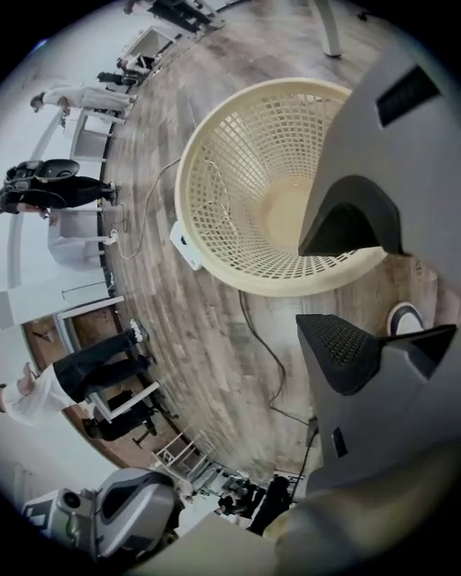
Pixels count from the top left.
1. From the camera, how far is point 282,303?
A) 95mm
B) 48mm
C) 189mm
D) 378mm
D) 378mm
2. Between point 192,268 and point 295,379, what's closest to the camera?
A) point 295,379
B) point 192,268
A) point 295,379
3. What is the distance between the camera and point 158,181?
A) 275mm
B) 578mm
B) 578mm
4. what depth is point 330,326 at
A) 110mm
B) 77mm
B) 77mm
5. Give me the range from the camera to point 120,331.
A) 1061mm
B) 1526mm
B) 1526mm
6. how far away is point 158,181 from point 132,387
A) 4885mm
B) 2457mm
B) 2457mm
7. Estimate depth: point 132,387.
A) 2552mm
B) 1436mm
B) 1436mm
